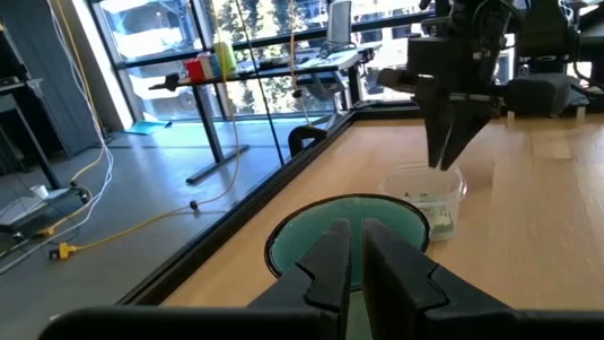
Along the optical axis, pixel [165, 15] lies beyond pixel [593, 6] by 2.6m.
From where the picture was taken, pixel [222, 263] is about 0.4m away.
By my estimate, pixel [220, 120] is 3.7m from the camera.
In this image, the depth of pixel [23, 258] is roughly 2.1m.
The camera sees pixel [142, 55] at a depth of 3.8m.
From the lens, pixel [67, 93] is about 3.4m away.
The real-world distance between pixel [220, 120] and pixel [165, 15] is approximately 1.1m.
